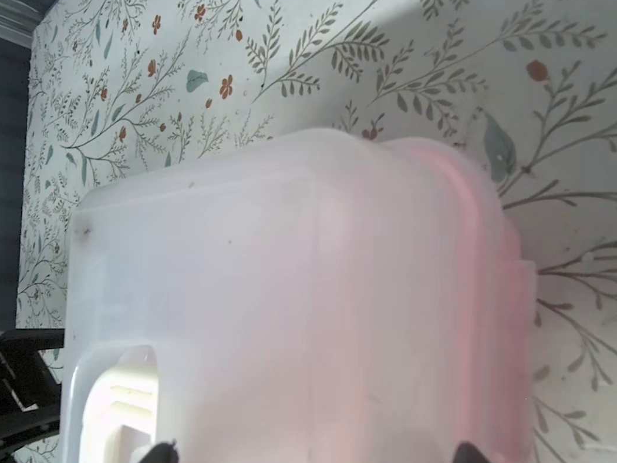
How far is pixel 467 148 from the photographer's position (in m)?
0.185

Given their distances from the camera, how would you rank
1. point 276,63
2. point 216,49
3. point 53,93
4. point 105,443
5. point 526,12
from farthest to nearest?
point 53,93
point 216,49
point 276,63
point 526,12
point 105,443

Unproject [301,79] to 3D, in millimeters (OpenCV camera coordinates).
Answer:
(-5, -92, 259)

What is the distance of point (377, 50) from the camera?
222 mm

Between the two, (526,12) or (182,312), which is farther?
(526,12)

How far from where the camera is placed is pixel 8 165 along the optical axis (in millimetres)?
666

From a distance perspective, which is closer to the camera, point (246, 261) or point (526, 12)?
point (246, 261)

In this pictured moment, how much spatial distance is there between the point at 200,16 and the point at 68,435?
0.308 m

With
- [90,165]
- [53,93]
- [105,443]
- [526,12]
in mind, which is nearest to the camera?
[105,443]

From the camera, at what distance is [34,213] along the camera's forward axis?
58.6 cm

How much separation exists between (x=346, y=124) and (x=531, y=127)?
3.87 inches

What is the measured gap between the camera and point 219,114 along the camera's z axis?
1.030ft

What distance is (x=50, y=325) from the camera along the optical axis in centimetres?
51.4

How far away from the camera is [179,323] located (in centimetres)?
10.9

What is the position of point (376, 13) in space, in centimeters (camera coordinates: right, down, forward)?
(3.8, -11.4, 22.4)

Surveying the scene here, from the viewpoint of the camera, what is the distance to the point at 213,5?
0.329m

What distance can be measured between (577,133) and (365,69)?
114 millimetres

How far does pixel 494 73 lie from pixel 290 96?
0.130m

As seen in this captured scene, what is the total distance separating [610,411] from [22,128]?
2.753ft

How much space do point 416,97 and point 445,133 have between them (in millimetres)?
26

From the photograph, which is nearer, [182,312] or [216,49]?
[182,312]

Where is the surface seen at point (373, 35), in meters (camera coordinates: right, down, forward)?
(0.037, -0.103, 0.225)

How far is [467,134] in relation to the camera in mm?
185
